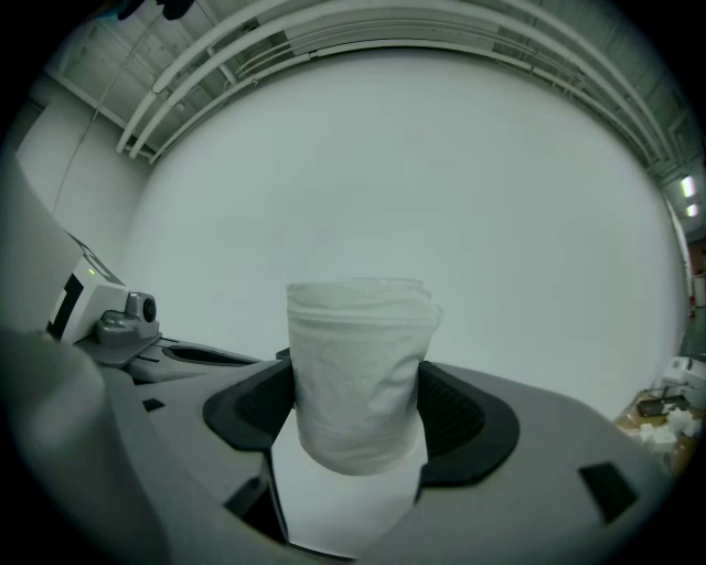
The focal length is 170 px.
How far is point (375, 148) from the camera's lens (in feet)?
1.162

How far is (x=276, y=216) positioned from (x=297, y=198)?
0.068m

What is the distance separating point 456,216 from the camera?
0.295 meters

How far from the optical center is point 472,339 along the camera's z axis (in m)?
0.257

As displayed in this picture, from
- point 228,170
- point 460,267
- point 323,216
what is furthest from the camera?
point 228,170

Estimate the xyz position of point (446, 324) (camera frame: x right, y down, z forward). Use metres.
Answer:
(0.164, 0.081, 0.270)

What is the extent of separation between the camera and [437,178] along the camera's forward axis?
315 millimetres

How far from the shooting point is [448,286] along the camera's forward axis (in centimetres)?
28.0

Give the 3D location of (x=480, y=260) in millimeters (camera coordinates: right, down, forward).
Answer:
(242, -36, 275)

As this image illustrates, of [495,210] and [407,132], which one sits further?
[407,132]

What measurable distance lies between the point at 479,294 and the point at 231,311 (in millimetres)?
548

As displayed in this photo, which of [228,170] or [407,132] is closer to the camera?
[407,132]

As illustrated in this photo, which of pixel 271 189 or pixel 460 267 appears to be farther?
pixel 271 189

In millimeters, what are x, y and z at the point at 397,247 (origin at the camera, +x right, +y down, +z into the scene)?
(82, -61, 307)

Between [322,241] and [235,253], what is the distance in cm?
24.9

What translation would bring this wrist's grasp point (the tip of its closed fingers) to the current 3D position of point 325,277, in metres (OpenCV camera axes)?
(-0.049, -0.058, 0.215)

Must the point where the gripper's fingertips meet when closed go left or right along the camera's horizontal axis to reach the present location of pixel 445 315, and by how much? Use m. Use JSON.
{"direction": "right", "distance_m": 0.169}

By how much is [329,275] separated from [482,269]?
0.297 metres

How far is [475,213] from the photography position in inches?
11.35

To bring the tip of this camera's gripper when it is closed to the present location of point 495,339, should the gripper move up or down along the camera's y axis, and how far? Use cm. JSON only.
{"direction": "down", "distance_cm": 5.9}

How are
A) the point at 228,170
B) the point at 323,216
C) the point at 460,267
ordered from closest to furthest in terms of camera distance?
the point at 460,267, the point at 323,216, the point at 228,170

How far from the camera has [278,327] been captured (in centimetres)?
32.5

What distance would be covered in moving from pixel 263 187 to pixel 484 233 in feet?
1.836

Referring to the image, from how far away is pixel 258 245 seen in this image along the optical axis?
1.203ft

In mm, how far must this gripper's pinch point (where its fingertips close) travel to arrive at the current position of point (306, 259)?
266

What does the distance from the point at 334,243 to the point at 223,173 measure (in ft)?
1.860

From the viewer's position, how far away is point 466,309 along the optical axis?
0.268 m
